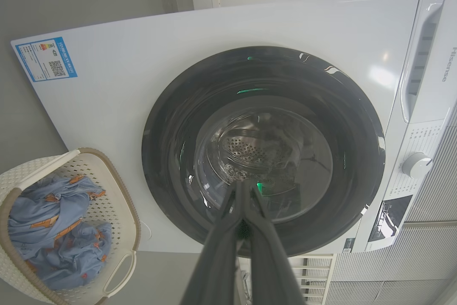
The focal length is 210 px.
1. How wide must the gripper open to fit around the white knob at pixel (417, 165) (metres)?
0.049 metres
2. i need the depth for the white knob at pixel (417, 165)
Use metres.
0.400 metres
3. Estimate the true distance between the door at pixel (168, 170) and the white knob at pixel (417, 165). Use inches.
19.4 inches
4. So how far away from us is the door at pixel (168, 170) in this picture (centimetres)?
41.9 centimetres
